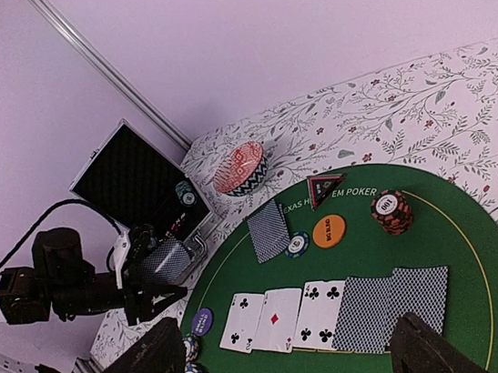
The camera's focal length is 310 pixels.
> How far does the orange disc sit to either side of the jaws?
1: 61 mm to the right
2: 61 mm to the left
1
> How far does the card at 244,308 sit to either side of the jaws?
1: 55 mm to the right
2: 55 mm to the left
2
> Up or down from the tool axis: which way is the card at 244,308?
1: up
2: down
2
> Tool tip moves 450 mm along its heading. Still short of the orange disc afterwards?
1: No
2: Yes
1
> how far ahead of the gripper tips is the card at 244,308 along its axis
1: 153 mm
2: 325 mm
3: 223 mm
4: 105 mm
3
